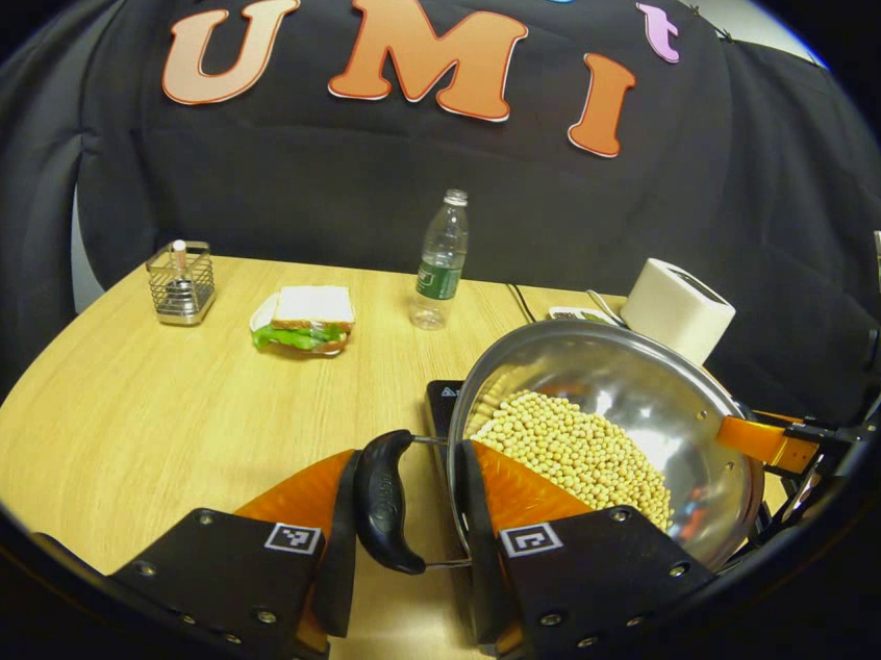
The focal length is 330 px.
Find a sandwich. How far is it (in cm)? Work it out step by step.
Pixel: (309, 326)
Edges: (270, 317), (353, 320)
Size in pixels = √((353 − 270)² + (320 − 317)²) = 83 px
Physical size ≈ 11.1 cm
Depth = focal length × physical size / size in pixels = 330 × 11.1 / 83 = 44.1 cm
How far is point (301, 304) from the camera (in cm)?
45.3
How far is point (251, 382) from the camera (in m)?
0.353
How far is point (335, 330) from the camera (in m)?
0.426
